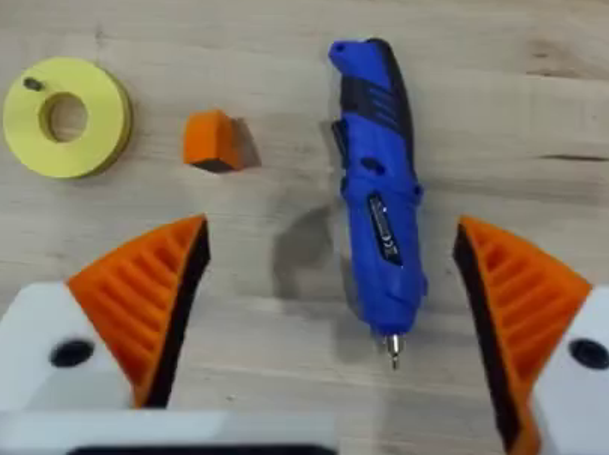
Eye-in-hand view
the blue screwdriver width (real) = 5.0 cm
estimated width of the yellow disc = 9.4 cm
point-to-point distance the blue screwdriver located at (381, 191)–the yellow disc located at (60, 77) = 24.8 cm
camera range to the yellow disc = 40.4 cm
